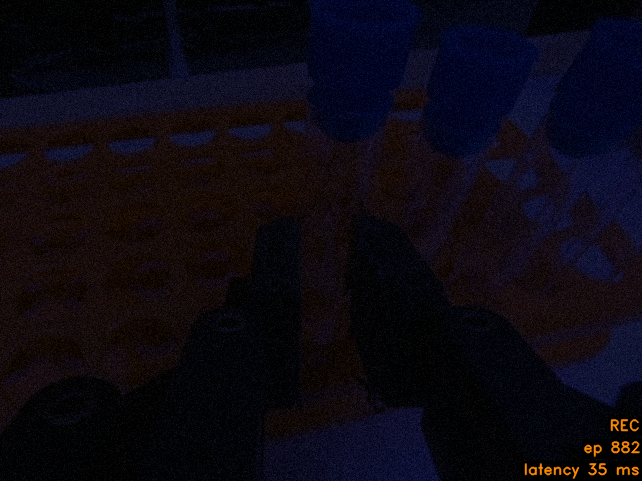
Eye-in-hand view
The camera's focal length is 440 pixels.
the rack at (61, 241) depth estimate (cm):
13
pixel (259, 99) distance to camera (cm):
32
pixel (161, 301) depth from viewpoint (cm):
11
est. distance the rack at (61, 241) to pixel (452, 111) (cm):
12
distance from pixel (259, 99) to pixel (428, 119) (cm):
26
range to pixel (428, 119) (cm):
7
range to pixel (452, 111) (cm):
7
